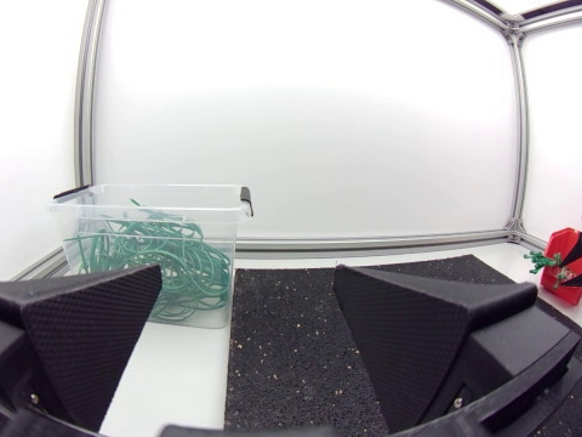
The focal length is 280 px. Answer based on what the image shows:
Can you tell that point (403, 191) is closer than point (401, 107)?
No

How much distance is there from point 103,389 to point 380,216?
697 mm

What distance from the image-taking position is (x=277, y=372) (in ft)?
0.88

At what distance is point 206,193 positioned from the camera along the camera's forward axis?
0.46m

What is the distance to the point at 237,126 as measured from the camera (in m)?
0.57

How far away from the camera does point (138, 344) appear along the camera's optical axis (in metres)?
0.28

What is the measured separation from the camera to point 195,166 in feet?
1.91

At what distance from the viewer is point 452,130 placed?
664 millimetres

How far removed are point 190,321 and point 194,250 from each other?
11.3cm

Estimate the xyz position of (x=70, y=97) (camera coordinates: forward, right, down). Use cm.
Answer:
(41.7, -47.6, -26.4)

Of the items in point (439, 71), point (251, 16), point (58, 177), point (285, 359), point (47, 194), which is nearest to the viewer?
point (285, 359)

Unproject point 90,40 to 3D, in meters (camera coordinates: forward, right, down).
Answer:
(0.407, -0.448, -0.410)

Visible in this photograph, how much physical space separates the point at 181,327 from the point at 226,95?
47.5 cm

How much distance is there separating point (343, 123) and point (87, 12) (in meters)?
0.69

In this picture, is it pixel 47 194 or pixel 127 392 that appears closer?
pixel 127 392

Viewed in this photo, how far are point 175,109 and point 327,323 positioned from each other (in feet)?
1.72

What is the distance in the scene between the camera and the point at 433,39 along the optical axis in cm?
58.5

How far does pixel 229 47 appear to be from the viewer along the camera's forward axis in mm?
520

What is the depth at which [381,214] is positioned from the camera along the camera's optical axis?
68.6 cm

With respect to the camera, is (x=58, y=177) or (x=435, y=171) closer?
(x=58, y=177)

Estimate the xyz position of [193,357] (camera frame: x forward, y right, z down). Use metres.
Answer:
(0.286, -0.110, 0.170)

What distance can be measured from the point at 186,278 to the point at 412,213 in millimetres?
608

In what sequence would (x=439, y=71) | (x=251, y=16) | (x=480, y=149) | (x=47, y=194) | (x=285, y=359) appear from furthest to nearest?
1. (x=480, y=149)
2. (x=439, y=71)
3. (x=251, y=16)
4. (x=47, y=194)
5. (x=285, y=359)
